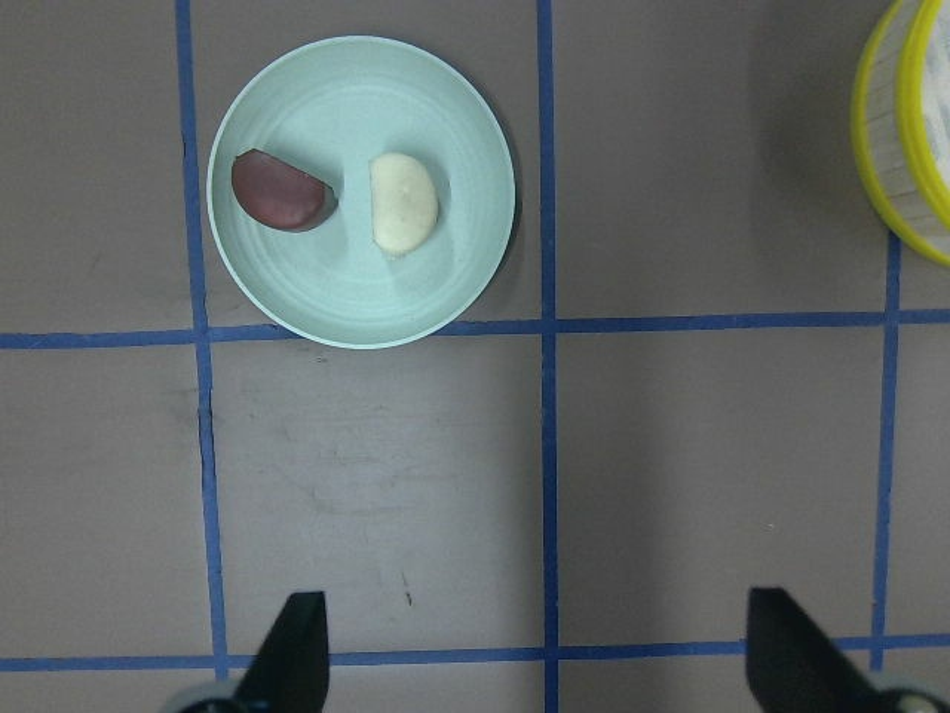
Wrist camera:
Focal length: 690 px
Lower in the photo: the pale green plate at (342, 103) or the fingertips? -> The fingertips are lower in the photo.
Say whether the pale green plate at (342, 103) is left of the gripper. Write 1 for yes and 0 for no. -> 1
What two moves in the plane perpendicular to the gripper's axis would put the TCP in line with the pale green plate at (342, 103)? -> Shift 10.7 cm left and 19.3 cm up.
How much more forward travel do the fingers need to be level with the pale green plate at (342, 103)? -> Looks like 32.4 cm.
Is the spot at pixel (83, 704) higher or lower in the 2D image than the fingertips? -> The spot at pixel (83, 704) is lower in the 2D image.
